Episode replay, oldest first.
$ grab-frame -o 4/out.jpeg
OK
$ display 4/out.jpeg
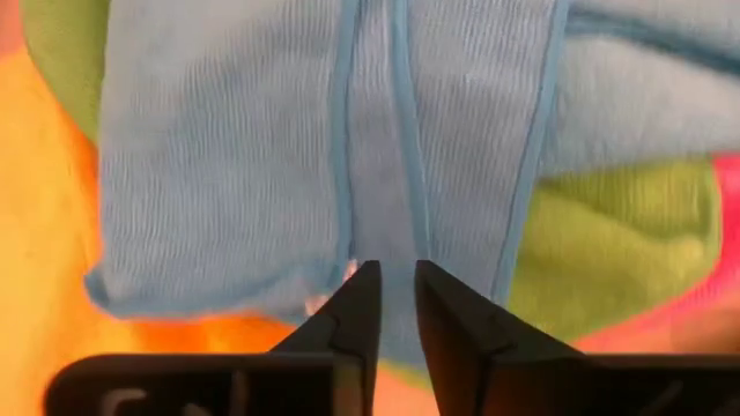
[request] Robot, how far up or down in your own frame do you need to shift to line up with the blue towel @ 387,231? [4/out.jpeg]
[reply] Just 0.7 cm up.
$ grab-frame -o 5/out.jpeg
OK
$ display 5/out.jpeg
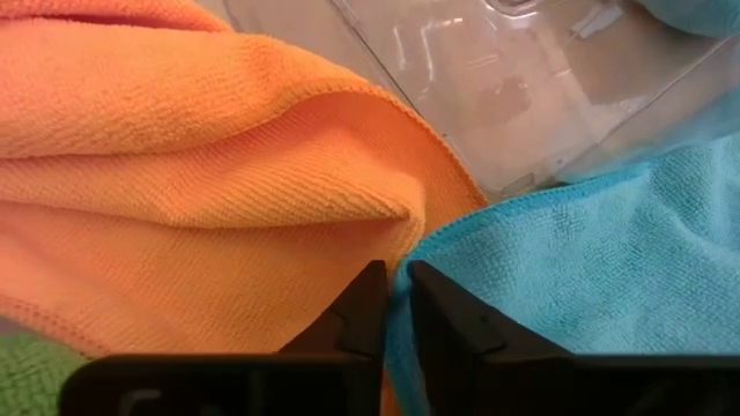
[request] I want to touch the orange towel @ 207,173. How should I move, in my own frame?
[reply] I'd say 6.1 cm left, 2.5 cm up and 1.9 cm forward.
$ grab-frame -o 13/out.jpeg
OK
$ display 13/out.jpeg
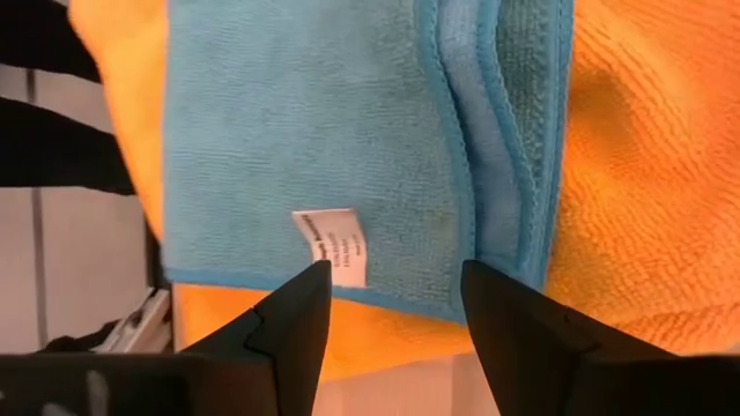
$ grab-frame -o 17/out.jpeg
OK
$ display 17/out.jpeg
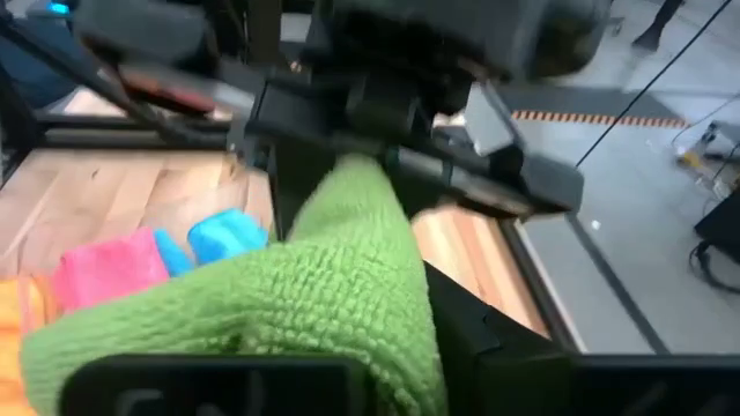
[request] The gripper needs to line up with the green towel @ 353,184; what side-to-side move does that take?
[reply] I'd say 1.4 cm left.
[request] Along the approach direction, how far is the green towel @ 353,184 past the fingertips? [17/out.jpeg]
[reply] Roughly 0.8 cm.
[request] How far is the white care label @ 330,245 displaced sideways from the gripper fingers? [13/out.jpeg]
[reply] Something like 2.3 cm left.
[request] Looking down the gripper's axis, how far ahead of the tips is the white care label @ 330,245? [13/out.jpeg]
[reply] 2.5 cm forward.
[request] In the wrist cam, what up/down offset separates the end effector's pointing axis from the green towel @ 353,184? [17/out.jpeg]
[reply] 2.5 cm up.
